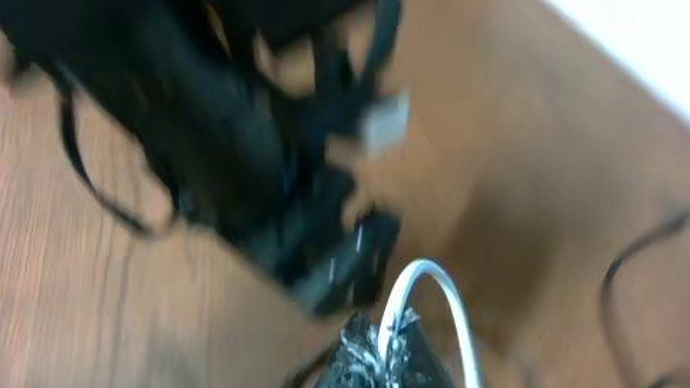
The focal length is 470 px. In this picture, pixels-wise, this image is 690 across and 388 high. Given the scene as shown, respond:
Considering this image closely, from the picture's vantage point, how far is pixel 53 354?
1.353 feet

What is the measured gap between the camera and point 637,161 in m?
0.445

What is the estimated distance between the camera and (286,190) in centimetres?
22.6

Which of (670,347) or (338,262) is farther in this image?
(670,347)

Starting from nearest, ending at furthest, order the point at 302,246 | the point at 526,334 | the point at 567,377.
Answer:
the point at 302,246, the point at 567,377, the point at 526,334

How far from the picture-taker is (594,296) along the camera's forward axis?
14.48 inches

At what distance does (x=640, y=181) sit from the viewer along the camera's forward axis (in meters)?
0.430

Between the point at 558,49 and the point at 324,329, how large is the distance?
447 mm

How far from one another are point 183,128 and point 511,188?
1.140ft

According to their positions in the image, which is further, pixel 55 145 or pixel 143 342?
pixel 55 145

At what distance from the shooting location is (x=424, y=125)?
518mm

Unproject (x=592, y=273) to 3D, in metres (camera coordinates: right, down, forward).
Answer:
(0.209, 0.067, 0.380)

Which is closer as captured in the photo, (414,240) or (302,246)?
(302,246)

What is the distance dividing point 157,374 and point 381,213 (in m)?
0.261

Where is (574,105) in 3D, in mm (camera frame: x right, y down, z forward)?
(256, -99, 504)

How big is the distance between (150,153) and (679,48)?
534 millimetres

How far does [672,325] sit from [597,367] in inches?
2.80

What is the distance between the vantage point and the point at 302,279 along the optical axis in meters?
0.227

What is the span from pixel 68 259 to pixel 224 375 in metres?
0.219

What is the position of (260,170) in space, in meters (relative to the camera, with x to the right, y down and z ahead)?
(-0.037, -0.011, 0.211)

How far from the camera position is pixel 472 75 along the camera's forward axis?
0.559 meters

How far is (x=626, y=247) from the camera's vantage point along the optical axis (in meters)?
0.390

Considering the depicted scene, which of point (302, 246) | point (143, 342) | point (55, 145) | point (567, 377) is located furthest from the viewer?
point (55, 145)
